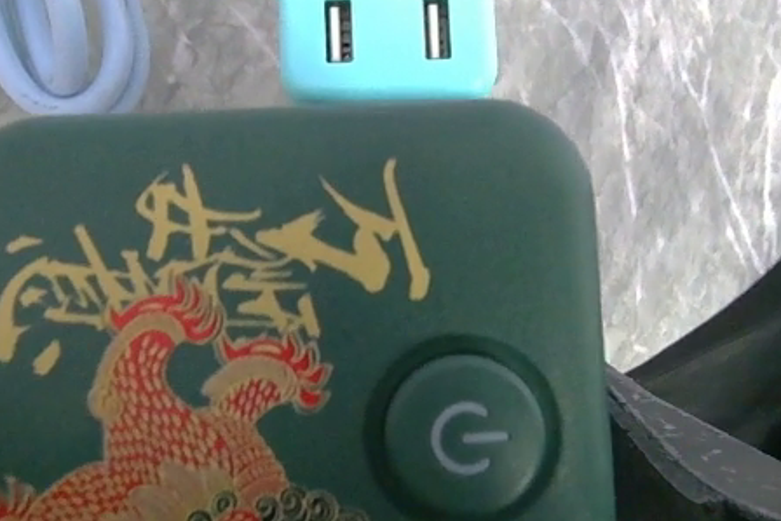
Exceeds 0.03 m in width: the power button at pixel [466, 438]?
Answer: No
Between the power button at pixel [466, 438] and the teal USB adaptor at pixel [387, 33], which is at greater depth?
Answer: The teal USB adaptor
